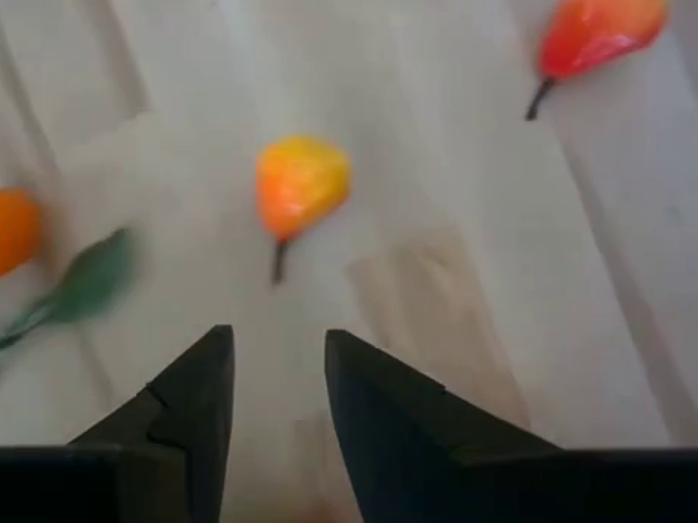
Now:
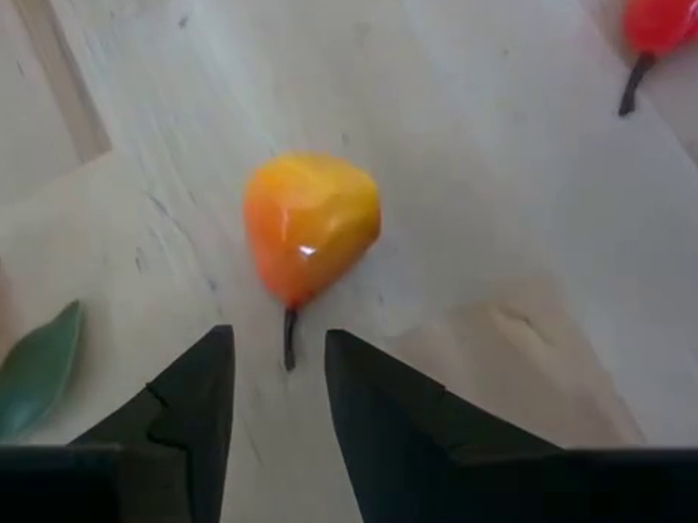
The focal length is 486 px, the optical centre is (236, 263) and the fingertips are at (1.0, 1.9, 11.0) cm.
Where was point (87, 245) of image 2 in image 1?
[134, 183]
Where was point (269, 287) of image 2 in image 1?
[268, 227]
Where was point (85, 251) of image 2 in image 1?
[132, 188]
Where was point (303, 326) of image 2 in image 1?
[289, 256]
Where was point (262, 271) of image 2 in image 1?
[264, 216]
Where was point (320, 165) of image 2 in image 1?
[311, 149]
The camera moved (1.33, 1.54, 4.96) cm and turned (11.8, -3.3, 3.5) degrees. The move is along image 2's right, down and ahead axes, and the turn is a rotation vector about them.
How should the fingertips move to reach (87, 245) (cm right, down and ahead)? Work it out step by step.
Same point in image 1: (134, 183)
Lens distortion: small
Without the rotation = (134, 183) rotated by (-11.8, 3.3, -3.5) degrees = (162, 289)
Disparity in x = 162 - 87 = 75 px
Pixels from centre = 162 - 236 = -74 px
Depth = (focal length * move right - pixels from centre * move ahead) / disparity = (486 * 1.33 - (-74) * 4.96) / 75 = (646.38 - (-367.04)) / 75 = 1013.42 / 75 = 13.5 cm
Right of the camera = (x - centre x) * depth / focal length = (87 - 236) * 13.5 / 486 = -4.1 cm
Down from the camera = (y - centre y) * depth / focal length = (245 - 263) * 13.5 / 486 = -0.5 cm
From the fingertips = (right, down, depth) - fingertips = (-4.1, -0.5, 13.5) - (1.0, 1.9, 11.0) = (-5.1, -2.4, 2.5) cm
Between the fingers? no
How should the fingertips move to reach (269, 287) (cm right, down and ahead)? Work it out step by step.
Same point in image 1: (268, 227)
Lens distortion: small
Without the rotation = (268, 227) rotated by (-11.8, 3.3, -3.5) degrees = (297, 325)
Disparity in y = 325 - 287 = 38 px
Pixels from centre = 325 - 263 = 62 px
Depth = (focal length * move down - pixels from centre * move ahead) / disparity = (486 * 1.54 - 62 * 4.96) / 38 = (748.44 - 307.52) / 38 = 440.92 / 38 = 11.6 cm
Right of the camera = (x - centre x) * depth / focal length = (269 - 236) * 11.6 / 486 = 0.8 cm
Down from the camera = (y - centre y) * depth / focal length = (287 - 263) * 11.6 / 486 = 0.6 cm
From the fingertips = (right, down, depth) - fingertips = (0.8, 0.6, 11.6) - (1.0, 1.9, 11.0) = (-0.2, -1.3, 0.6) cm
Between the fingers? maybe
